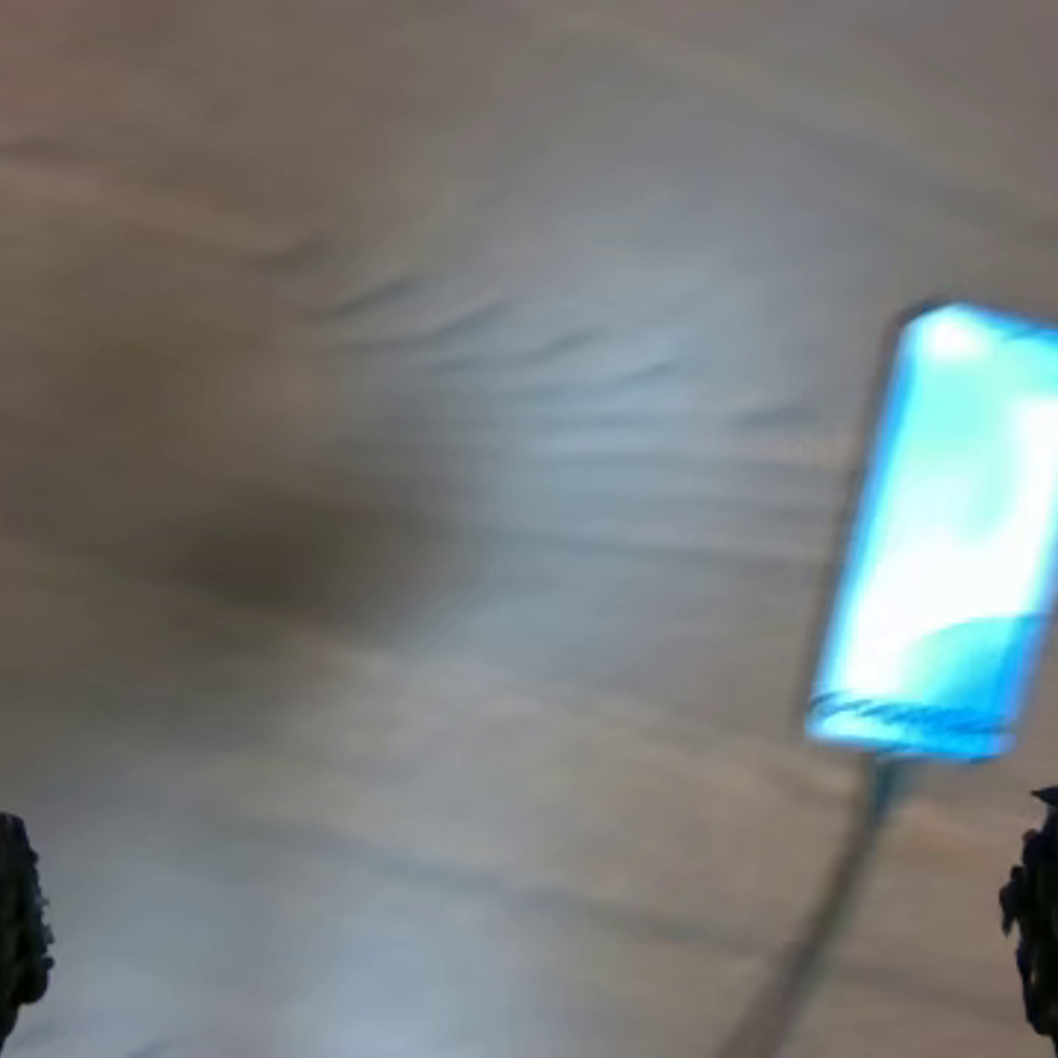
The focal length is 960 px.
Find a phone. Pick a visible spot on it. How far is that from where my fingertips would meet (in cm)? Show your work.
Where the fingertips would meet: pixel (491, 869), depth ≈ 9.5 cm
Phone: pixel (1006, 380), depth ≈ 32.8 cm
Forward = object depth − fingertip depth = 32.8 − 9.5 = 23.3 cm
Right of the fingertips ≈ 17.5 cm
Down from the fingertips ≈ -8.6 cm
Distance = √(forward² + right² + down²) = √(23.3² + 17.5² + (-8.6)²) = 30.4 cm
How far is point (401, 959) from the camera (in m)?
0.343
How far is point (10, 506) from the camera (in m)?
0.306
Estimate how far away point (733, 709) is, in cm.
34.6
